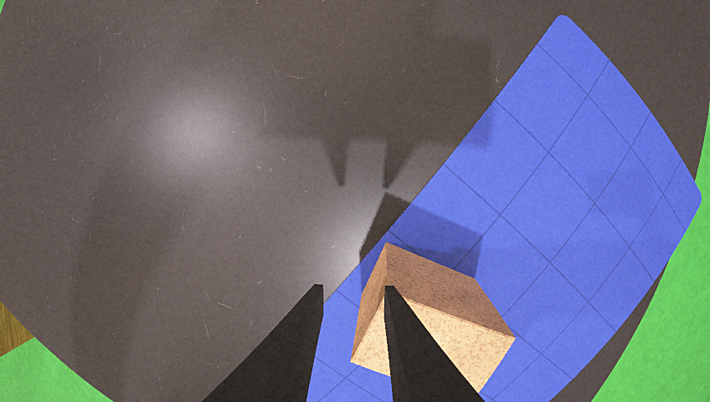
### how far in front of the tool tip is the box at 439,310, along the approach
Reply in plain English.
Still 0.5 in.

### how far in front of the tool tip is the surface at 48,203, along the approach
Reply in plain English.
Still 4.8 in.

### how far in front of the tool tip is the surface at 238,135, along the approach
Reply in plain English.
Still 4.3 in.

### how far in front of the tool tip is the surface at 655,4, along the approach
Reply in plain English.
Still 3.4 in.

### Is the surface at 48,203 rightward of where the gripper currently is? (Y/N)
N

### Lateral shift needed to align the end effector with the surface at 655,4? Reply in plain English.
10.5 in to the right to line up with the surface at 655,4.

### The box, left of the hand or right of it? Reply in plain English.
Going by the photo, right.

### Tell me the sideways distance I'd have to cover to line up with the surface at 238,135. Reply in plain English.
It's 3.3 in to the left.

